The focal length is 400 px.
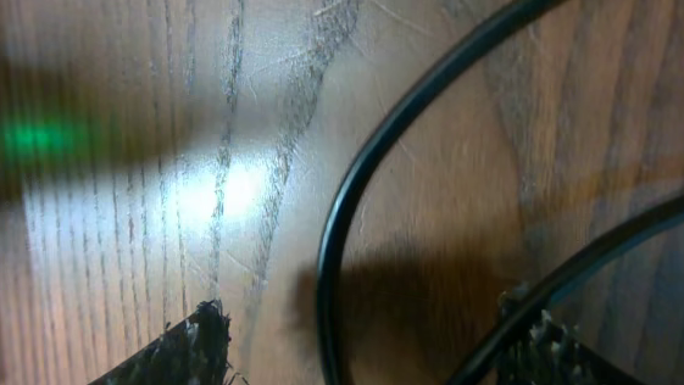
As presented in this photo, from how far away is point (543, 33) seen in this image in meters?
0.08

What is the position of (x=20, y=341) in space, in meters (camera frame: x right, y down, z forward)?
(-0.120, 0.056, 0.149)

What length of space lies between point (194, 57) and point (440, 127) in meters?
0.07

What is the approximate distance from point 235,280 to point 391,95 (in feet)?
0.22

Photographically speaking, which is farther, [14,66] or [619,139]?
[14,66]

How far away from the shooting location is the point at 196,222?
0.12 metres

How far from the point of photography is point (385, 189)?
3.86 inches

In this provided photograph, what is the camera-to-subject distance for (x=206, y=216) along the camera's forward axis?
116 millimetres

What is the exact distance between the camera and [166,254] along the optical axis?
4.80 inches

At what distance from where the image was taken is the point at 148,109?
0.12 meters

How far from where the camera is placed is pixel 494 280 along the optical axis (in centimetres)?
9.4

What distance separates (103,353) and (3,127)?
8.4 centimetres

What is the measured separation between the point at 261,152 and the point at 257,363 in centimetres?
6.3

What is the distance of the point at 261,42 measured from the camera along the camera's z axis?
102mm

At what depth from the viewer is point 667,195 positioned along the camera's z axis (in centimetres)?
8.0

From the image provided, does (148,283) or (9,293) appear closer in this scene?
(148,283)

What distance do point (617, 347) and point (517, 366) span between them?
31mm

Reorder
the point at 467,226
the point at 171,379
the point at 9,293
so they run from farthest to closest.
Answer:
the point at 9,293, the point at 467,226, the point at 171,379

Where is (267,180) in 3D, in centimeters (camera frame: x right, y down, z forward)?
(-2.0, -0.3, 10.8)

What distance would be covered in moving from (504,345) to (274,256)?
0.203 feet

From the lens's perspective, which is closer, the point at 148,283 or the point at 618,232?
the point at 618,232

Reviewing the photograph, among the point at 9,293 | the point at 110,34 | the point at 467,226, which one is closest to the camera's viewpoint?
the point at 467,226

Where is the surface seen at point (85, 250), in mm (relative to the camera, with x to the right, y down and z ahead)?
(-85, 19, 132)
